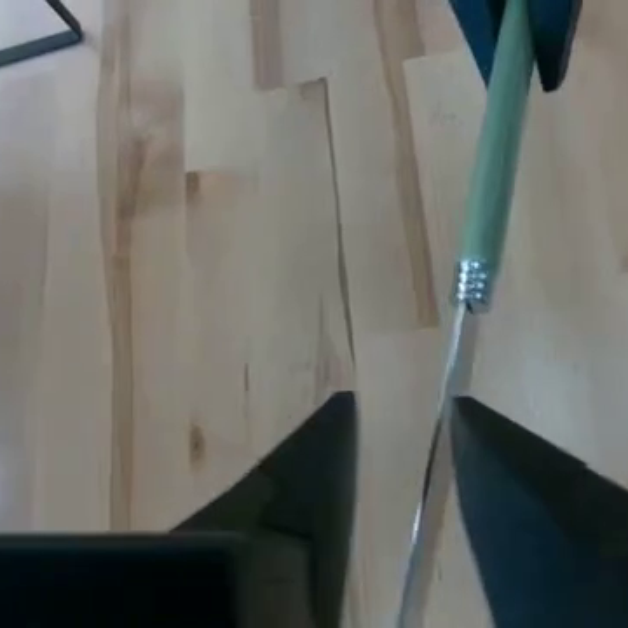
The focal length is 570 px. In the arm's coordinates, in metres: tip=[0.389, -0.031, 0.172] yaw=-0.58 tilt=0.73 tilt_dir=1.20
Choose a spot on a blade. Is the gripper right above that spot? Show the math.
Blade: pixel (426, 548)
Where the gripper would land: (440, 483)
Gap right in the picture ≈ -0.008 m
Gap up in the picture ≈ -0.028 m
Picture right, in the arm's axes = (cos(yaw), sin(yaw)) = (cos(-0.58), sin(-0.58)) = (0.836, -0.548)
Picture up, in the arm's axes = (-sin(yaw), cos(yaw)) = (0.548, 0.836)
Move = gap right × picture right + gap up × picture up = -0.008 × (0.836, -0.548) + (-0.028) × (0.548, 0.836) = (-0.022, -0.019) m
Target = tip + move = (0.389, -0.031) + (-0.022, -0.019) = (0.367, -0.050) m
Length of the move = √((-0.022)² + (-0.019)²) = 0.029 m
Lined up (within 0.02 m)? 0.029 ≥ 0.02, so no
